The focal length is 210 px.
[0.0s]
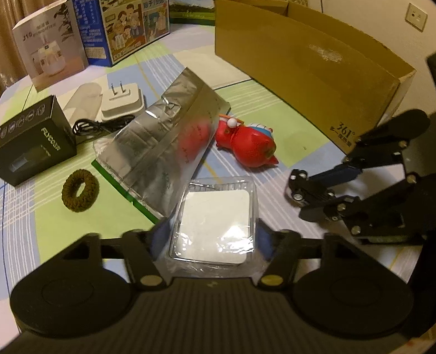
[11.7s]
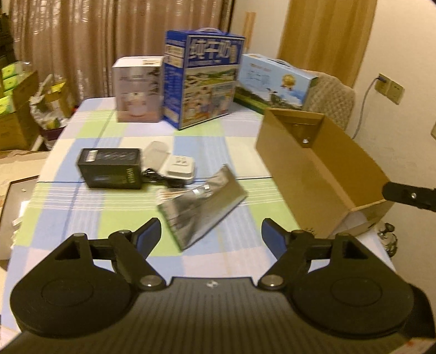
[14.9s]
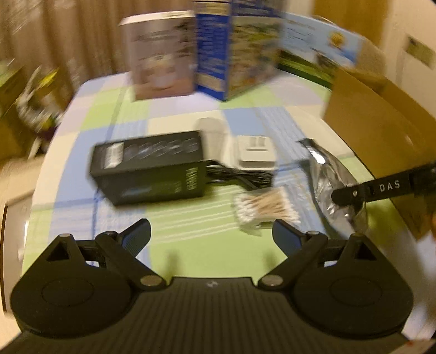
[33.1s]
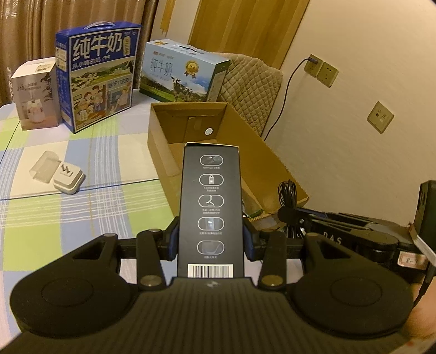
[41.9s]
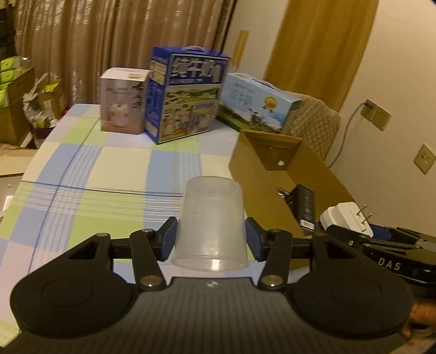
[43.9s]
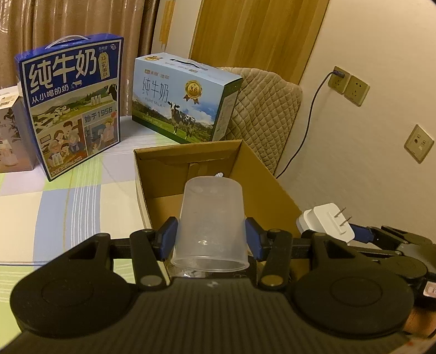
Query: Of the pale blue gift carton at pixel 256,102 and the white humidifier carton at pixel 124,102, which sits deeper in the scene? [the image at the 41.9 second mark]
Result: The pale blue gift carton.
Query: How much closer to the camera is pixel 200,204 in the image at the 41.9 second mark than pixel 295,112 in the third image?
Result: 11.2 in.
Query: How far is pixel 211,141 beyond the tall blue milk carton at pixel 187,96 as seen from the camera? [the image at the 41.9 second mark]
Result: 5.4 in.
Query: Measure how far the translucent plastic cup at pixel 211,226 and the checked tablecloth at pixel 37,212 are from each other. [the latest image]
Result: 15.8 in.
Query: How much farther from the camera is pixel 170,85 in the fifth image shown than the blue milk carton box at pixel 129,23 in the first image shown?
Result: 6.8 in.
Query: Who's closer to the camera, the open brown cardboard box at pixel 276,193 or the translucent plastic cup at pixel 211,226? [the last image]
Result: The translucent plastic cup.
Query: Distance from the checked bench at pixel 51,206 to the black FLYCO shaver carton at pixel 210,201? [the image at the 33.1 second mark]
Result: 15.3 in.
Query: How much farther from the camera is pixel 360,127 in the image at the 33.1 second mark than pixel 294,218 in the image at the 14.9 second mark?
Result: 15.7 in.
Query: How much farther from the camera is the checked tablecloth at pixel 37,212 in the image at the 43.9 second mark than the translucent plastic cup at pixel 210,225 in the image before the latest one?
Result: 6.7 in.
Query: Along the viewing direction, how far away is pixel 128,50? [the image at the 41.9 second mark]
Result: 48.9 in.
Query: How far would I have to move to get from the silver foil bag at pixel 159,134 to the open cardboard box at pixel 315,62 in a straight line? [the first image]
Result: 8.1 in.
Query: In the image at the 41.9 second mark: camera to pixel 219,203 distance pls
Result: 5.4 in.
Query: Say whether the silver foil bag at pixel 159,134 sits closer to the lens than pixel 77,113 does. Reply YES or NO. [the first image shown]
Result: YES.
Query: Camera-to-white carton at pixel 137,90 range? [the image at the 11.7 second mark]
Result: 20.2 in.
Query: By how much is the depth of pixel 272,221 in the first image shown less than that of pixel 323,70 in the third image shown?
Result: 12.6 in.
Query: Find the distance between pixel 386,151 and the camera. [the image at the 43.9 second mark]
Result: 20.2 in.
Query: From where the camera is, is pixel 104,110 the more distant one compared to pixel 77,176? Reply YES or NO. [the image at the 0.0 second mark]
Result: YES.
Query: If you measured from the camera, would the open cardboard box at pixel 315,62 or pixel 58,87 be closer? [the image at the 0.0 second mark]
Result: The open cardboard box at pixel 315,62.
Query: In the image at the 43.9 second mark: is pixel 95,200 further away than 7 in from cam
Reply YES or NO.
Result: YES.
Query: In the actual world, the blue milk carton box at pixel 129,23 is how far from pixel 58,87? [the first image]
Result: 8.1 in.
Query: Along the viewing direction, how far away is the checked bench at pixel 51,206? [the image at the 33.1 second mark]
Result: 12.7 in.
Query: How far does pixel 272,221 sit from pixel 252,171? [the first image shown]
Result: 2.4 in.
